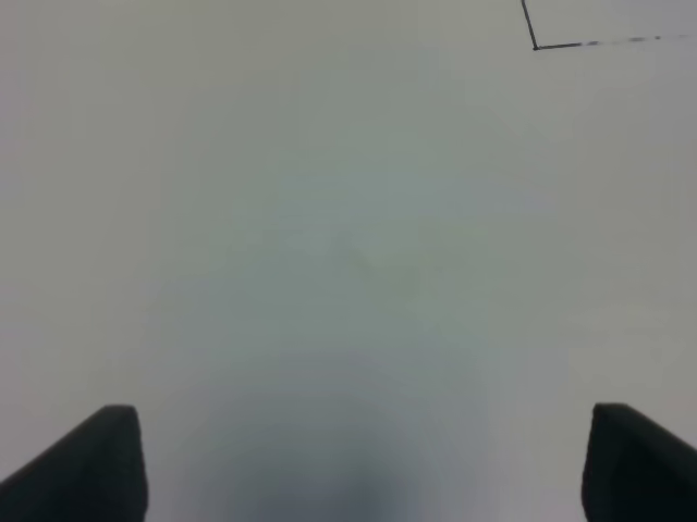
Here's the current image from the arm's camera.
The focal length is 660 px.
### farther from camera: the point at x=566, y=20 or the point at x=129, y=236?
the point at x=566, y=20

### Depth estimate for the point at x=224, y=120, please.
approximately 47.4 centimeters

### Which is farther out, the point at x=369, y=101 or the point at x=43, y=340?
the point at x=369, y=101

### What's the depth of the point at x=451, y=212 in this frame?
approximately 44.6 centimeters

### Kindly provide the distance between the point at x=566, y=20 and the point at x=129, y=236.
approximately 36.8 centimeters

